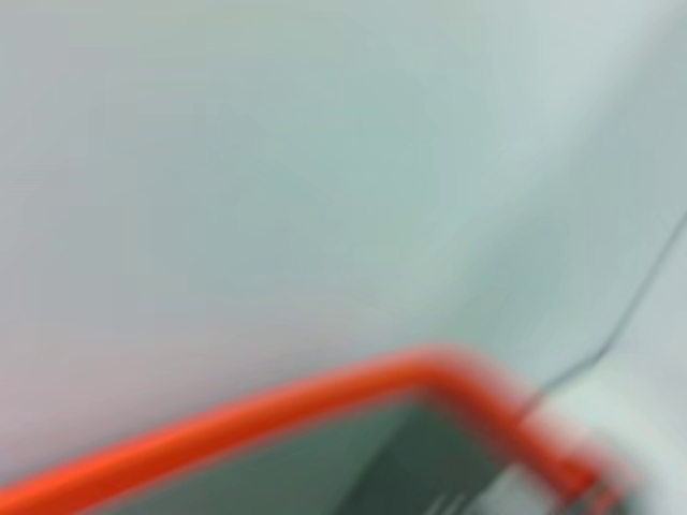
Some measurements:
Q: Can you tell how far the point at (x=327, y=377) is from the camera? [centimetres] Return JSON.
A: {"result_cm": 41.6}
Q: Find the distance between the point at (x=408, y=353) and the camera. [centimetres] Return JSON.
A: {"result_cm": 47.9}
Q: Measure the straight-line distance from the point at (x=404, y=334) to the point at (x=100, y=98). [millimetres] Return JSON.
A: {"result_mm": 288}
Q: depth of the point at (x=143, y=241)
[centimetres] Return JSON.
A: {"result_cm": 27.5}
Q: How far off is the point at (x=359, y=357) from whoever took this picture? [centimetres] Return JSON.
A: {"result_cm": 43.9}
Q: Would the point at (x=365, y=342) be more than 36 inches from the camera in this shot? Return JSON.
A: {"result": false}
